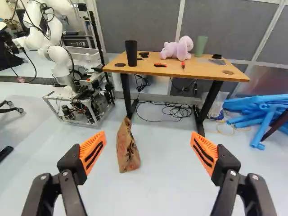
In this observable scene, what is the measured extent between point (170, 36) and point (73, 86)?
1104 millimetres

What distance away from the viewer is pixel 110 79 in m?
1.38

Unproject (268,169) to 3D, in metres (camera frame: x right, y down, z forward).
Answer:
(1.089, 0.520, 0.929)

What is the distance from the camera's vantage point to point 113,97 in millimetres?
1534

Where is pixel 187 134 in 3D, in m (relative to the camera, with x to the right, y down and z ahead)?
(0.446, 0.245, 1.236)

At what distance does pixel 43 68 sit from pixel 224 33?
3856 millimetres

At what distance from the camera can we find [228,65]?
2.955ft

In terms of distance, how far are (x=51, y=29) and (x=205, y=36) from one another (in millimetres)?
1302

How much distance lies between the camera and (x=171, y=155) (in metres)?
1.04

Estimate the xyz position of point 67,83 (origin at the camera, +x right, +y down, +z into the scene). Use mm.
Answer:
(-735, -265, 961)

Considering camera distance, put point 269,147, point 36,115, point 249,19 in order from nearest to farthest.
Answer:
point 249,19 < point 269,147 < point 36,115

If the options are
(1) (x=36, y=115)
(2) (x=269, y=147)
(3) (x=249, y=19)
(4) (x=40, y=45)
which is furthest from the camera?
(1) (x=36, y=115)

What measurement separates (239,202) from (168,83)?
1345 millimetres

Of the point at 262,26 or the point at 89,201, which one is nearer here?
the point at 89,201

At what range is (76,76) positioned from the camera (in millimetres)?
1146

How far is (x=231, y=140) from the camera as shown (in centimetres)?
117.9

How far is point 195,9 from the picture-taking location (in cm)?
96.2

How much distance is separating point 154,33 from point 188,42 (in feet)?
1.48

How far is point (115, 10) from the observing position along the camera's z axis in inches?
40.94

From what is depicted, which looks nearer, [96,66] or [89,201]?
[89,201]

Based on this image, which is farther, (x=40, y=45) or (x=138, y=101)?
(x=138, y=101)

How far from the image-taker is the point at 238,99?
4.421 ft

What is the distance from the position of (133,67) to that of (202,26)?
2.774ft
